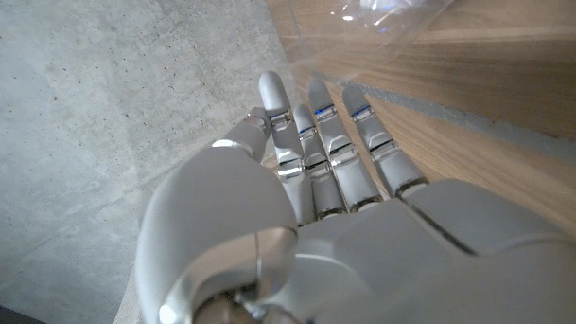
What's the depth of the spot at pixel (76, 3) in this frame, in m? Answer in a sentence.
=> The depth of the spot at pixel (76, 3) is 0.589 m.
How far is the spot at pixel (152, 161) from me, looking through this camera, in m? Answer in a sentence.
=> The spot at pixel (152, 161) appears at a camera distance of 0.772 m.
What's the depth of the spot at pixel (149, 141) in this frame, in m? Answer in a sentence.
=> From where the picture was taken, the spot at pixel (149, 141) is about 0.747 m away.
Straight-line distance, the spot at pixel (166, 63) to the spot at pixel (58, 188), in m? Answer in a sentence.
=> Measured in 3D, the distance from the spot at pixel (166, 63) to the spot at pixel (58, 188) is 0.571 m.
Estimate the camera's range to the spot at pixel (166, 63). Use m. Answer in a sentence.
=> The range from the camera to the spot at pixel (166, 63) is 0.681 m.
